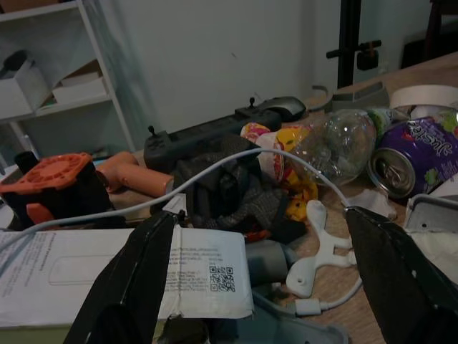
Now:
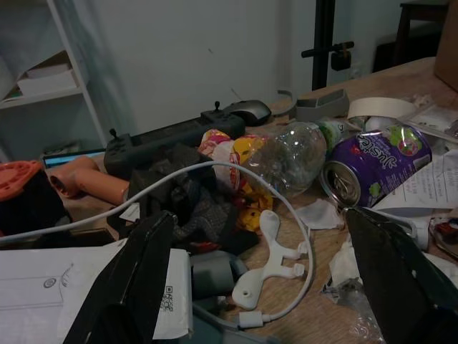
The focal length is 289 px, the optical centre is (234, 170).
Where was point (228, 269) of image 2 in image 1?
[282, 256]
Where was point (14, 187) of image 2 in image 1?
[68, 176]
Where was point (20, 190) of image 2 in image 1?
[73, 179]
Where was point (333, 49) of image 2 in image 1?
[359, 48]
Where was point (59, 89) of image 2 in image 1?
[90, 96]
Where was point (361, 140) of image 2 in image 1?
[411, 127]
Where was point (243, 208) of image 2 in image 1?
[288, 199]
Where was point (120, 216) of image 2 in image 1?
[163, 208]
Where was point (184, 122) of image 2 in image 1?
[219, 119]
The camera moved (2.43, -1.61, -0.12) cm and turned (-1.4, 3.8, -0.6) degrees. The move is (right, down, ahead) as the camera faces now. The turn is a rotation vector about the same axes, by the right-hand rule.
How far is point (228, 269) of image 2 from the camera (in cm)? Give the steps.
Match in image 1: (282, 256)
Lens distortion: small
Without the rotation = (282, 256) rotated by (1.4, -3.8, 0.6) degrees = (261, 248)
Shift in x = 261 - 228 = 33 px
Pixels from centre = 261 - 234 = 27 px
Depth = (focal length · move right - pixels from centre · move ahead) / shift = (289 · 2.43 - 27 · (-0.12)) / 33 = (702.27 - (-3.24)) / 33 = 705.51 / 33 = 21.4 cm
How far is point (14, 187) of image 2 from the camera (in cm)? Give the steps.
Match in image 1: (68, 176)
Lens distortion: too large to triangulate
Estimated depth ≈ 24.0 cm
